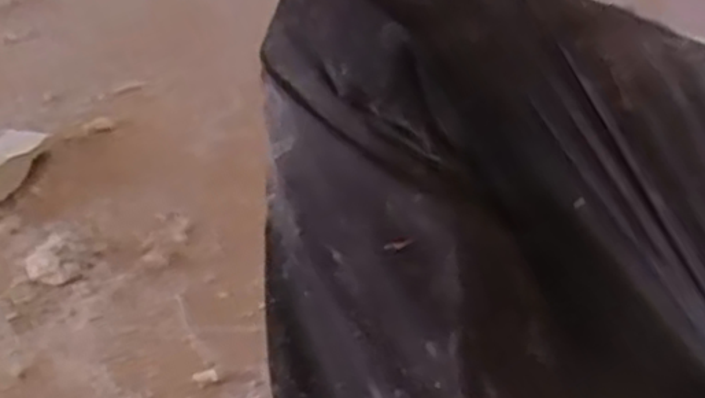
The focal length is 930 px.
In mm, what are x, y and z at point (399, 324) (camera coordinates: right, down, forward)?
(22, 58, 433)

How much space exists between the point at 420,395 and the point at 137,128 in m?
0.462

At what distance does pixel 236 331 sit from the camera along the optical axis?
0.625m

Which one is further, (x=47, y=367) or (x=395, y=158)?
(x=47, y=367)

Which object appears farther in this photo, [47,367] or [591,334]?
[47,367]

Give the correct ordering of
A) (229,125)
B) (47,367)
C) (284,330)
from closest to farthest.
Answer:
1. (284,330)
2. (47,367)
3. (229,125)

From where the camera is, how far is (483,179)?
0.462m

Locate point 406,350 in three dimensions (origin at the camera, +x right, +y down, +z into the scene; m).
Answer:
(0.025, 0.070, 0.429)

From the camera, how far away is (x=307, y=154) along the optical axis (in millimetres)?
488

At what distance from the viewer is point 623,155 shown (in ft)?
1.499

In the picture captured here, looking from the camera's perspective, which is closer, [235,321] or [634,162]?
[634,162]

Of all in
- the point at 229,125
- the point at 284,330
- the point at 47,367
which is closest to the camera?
the point at 284,330

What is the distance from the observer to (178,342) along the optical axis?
62.0 centimetres

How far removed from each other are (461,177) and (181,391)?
244mm

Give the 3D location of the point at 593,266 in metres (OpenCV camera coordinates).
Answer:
(0.122, 0.035, 0.472)

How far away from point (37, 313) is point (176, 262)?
0.100 m

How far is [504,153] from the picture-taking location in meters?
0.464

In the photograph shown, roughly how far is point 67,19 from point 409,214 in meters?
0.611

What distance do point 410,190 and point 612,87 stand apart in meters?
0.120

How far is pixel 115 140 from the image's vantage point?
0.786 meters

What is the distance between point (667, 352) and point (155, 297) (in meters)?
0.346

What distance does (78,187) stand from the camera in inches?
29.26

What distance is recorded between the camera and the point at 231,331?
2.048 ft
